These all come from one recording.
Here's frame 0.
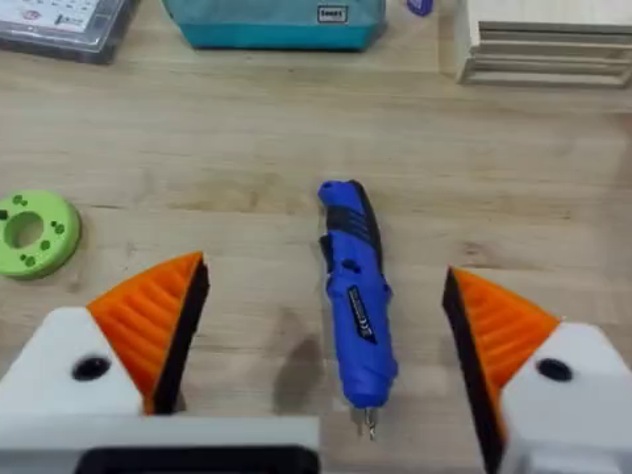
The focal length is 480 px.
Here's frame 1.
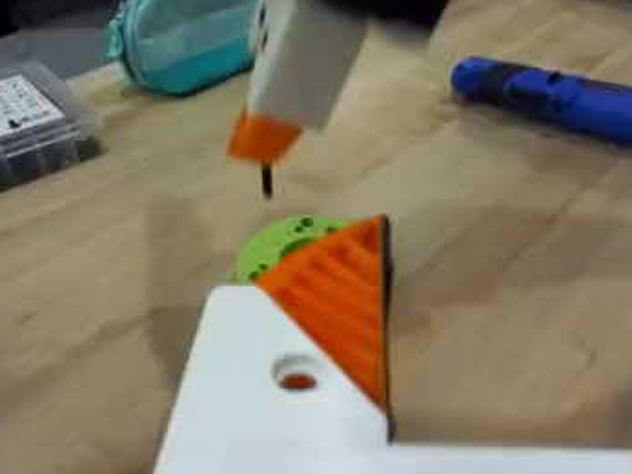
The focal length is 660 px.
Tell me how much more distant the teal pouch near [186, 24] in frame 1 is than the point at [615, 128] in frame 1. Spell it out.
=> nine centimetres
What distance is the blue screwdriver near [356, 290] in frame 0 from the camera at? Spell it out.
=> forty-one centimetres
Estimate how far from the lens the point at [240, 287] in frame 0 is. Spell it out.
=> forty-six centimetres
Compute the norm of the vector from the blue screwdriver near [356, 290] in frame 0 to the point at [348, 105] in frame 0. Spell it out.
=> twenty-two centimetres
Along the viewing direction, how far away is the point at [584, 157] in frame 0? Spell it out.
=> fifty centimetres
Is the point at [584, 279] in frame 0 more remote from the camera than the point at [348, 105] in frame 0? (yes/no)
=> no
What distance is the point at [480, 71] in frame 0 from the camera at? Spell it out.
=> fifty-three centimetres
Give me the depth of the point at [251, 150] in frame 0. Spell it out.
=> fifty-one centimetres
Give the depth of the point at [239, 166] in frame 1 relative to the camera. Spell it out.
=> fifty-three centimetres
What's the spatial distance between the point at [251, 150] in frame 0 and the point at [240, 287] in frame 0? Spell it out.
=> fifteen centimetres
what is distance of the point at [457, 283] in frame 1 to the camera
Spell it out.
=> forty-one centimetres
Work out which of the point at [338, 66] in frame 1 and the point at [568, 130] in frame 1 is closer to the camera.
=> the point at [338, 66] in frame 1
